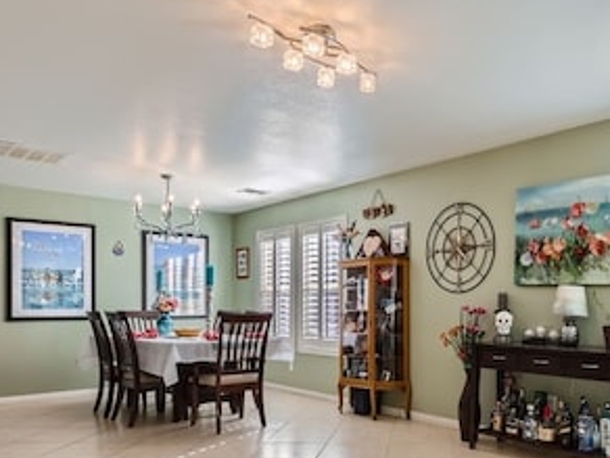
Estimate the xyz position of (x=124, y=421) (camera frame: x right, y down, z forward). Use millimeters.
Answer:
(-1673, 1873, 5504)

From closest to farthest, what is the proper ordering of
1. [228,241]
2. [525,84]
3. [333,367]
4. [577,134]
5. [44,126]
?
[525,84] → [577,134] → [44,126] → [333,367] → [228,241]

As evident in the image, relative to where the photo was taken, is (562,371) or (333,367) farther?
(333,367)

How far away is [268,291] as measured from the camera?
7.66 metres

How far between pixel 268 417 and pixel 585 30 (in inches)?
174

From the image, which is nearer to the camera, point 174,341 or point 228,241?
point 174,341

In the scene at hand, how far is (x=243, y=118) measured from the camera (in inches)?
173

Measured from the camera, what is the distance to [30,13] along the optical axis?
3130 millimetres

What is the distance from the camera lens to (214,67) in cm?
355

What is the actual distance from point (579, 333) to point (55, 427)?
4711 mm

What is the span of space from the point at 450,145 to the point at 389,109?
100cm

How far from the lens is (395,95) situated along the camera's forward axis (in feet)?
12.2

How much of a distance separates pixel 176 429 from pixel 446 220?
3.13 meters

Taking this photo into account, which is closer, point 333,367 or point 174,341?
point 174,341

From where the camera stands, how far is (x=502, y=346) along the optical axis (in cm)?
393

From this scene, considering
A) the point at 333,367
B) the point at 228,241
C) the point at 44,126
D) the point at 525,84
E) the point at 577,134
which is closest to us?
the point at 525,84

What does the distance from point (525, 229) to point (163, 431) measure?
361 cm

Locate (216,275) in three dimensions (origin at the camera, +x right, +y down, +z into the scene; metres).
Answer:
(-1.20, 0.72, 8.40)

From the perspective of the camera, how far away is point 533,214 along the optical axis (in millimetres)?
4238

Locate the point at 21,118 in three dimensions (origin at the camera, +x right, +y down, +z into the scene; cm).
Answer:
(-200, -75, 478)

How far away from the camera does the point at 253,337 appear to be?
5235mm

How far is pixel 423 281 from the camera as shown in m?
5.30

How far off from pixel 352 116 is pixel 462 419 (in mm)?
2552
